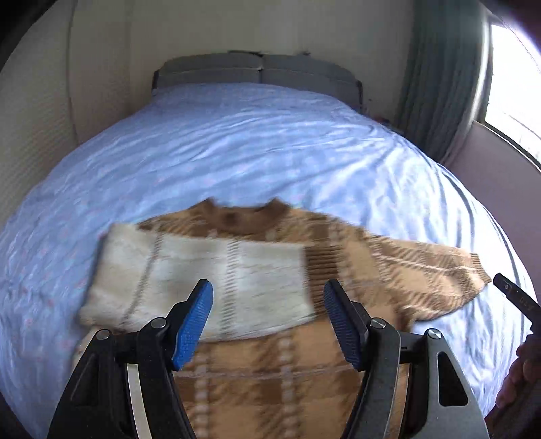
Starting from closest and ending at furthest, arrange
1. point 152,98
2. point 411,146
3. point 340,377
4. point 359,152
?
point 340,377, point 359,152, point 411,146, point 152,98

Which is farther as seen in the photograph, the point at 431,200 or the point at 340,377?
the point at 431,200

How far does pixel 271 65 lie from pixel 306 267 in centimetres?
183.3

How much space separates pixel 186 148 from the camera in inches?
18.13

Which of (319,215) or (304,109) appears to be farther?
(304,109)

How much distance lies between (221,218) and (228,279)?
10.0 cm

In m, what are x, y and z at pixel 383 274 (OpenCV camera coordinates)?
(0.154, 0.059, 0.240)

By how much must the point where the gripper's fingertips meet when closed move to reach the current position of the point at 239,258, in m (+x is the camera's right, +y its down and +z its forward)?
(-0.031, -0.002, 0.104)

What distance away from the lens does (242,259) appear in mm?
234

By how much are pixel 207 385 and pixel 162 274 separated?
0.417 ft

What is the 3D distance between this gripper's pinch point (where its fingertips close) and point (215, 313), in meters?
0.09

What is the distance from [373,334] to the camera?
66 mm

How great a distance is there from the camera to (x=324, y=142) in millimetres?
570

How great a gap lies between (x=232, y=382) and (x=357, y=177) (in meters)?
0.44

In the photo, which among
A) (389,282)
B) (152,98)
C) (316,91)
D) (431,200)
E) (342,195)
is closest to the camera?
(389,282)

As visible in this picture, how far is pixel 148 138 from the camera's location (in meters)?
0.52

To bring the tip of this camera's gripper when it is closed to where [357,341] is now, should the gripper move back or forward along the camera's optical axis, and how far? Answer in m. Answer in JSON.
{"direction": "back", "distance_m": 0.065}

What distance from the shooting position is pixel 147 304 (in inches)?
6.92

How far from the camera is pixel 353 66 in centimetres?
148.6

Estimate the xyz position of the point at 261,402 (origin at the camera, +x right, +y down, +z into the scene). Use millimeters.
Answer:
(-6, 160, 142)

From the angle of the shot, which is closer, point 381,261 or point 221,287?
point 221,287

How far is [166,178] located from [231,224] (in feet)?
0.60

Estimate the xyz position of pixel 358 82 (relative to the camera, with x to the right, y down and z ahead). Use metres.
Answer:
(0.865, -1.408, 1.473)

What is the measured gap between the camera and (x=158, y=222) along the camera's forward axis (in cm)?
26.7

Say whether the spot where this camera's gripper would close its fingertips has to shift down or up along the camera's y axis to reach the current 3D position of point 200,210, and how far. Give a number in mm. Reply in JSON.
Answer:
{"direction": "up", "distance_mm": 61}

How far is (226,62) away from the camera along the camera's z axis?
4.263 ft

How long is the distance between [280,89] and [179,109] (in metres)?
0.75
